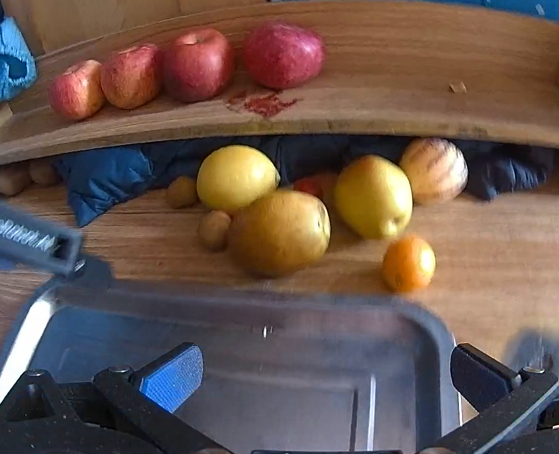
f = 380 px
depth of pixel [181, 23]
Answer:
335 mm
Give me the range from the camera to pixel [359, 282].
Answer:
245 mm
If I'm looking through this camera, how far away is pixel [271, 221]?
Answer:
230 mm
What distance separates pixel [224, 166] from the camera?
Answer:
284 mm
